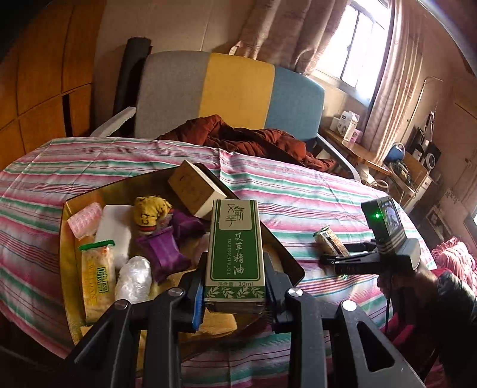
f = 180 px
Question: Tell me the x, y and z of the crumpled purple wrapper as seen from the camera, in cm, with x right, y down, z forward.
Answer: (-8.6, 5.5, 21.4)

